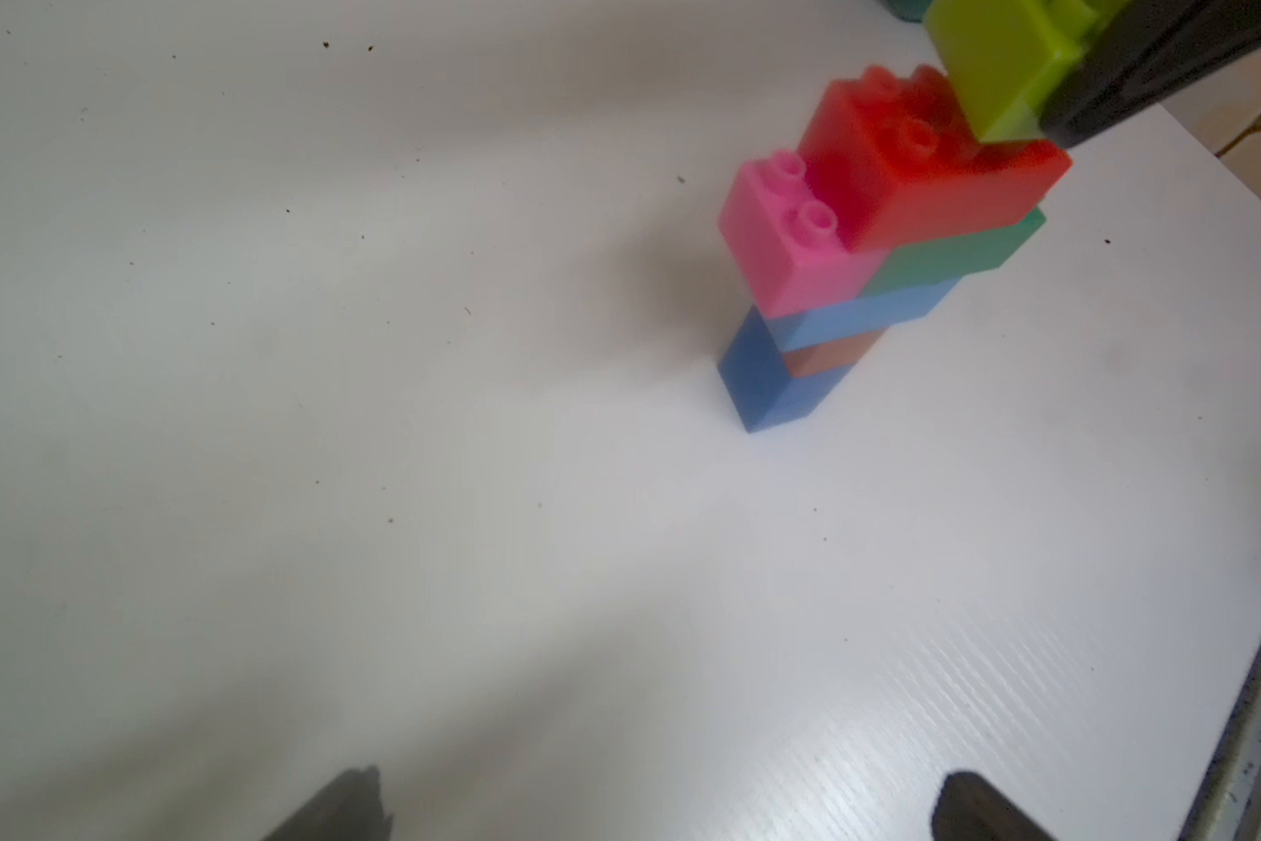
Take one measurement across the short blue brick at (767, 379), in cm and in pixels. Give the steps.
Actual size ≈ 3.9 cm
Edge pixels: (726, 353), (813, 408)
Size in pixels = √((813 - 726)² + (408 - 353)²) = 103 px
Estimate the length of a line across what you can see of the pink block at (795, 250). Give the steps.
Actual size ≈ 4.2 cm
Edge pixels: (733, 185), (844, 301)
Size in pixels = √((844 - 733)² + (301 - 185)²) = 161 px
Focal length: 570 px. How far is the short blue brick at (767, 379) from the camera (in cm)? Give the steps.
Distance from the camera = focal length × actual size / size in pixels = 570 × 3.9 / 103 = 21.6 cm
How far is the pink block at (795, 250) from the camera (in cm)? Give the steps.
Distance from the camera = focal length × actual size / size in pixels = 570 × 4.2 / 161 = 14.9 cm
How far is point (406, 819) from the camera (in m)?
0.147
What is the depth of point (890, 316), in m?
0.178
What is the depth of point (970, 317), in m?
0.283
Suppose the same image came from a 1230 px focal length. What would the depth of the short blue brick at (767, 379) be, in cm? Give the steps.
Distance from the camera = focal length × actual size / size in pixels = 1230 × 3.9 / 103 = 46.6 cm
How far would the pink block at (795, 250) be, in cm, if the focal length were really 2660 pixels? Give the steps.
Distance from the camera = focal length × actual size / size in pixels = 2660 × 4.2 / 161 = 69.4 cm
